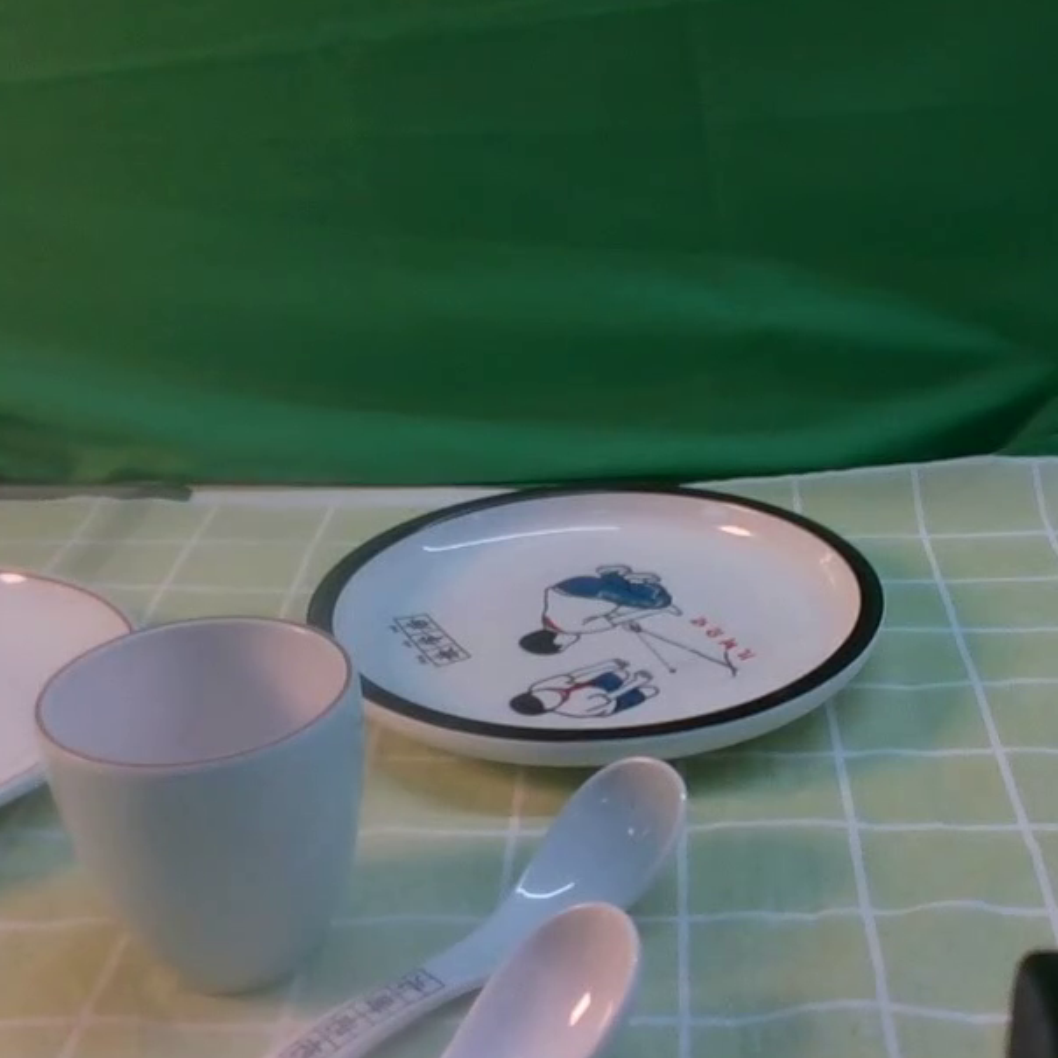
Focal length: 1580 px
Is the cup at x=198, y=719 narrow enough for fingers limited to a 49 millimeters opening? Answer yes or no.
no
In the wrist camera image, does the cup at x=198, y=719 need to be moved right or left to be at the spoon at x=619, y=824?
right
